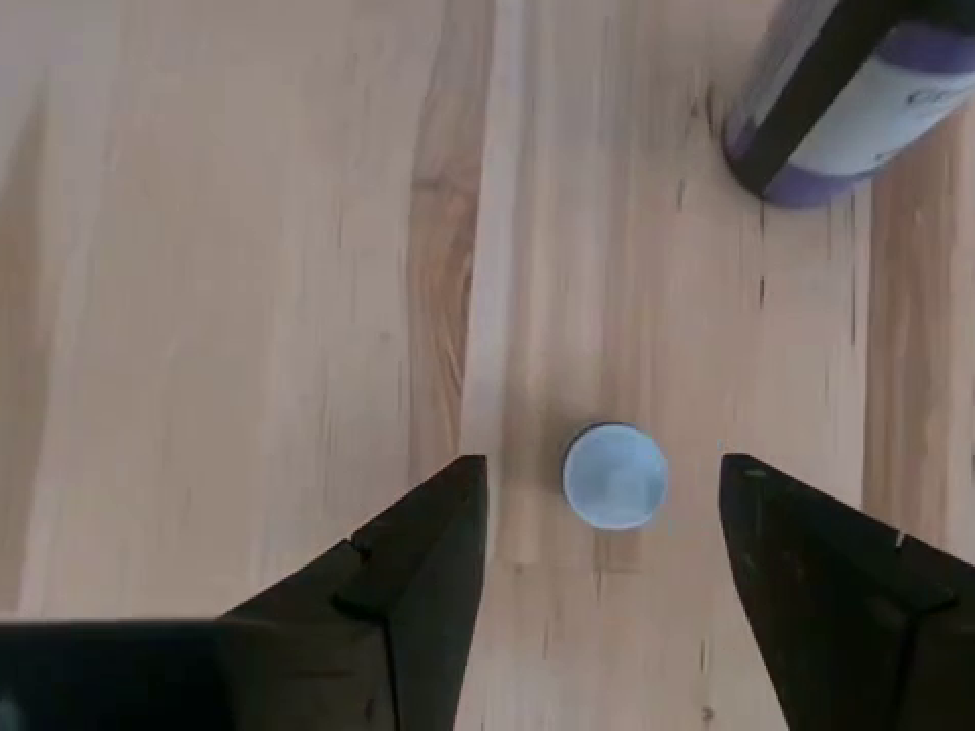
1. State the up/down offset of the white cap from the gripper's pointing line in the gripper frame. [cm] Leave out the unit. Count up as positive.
0.2
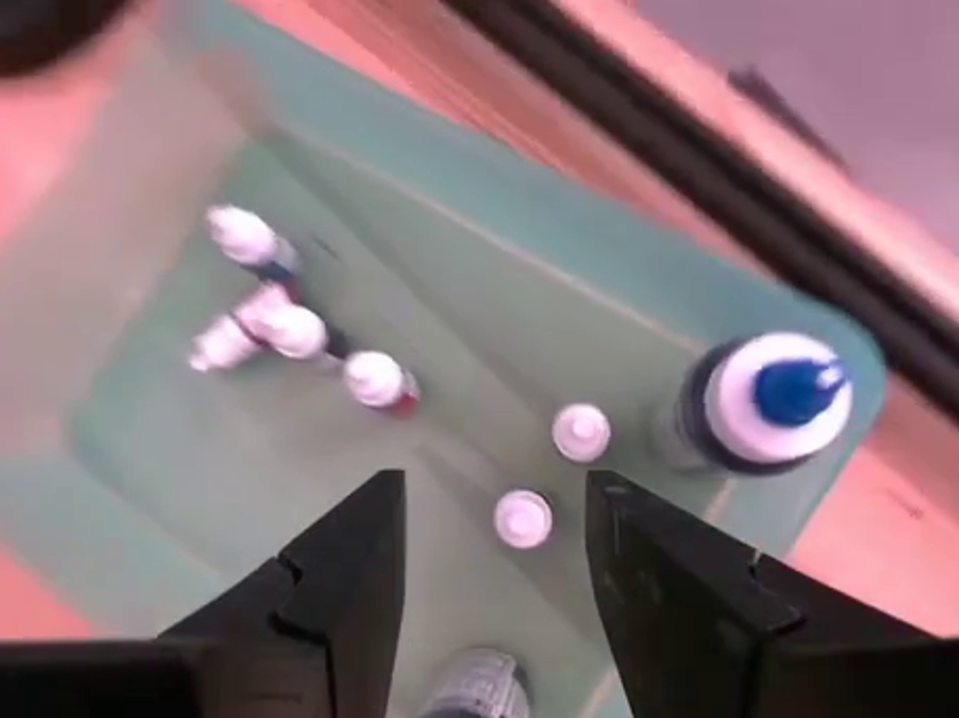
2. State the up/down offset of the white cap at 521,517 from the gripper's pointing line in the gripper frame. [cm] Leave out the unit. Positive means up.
-5.6
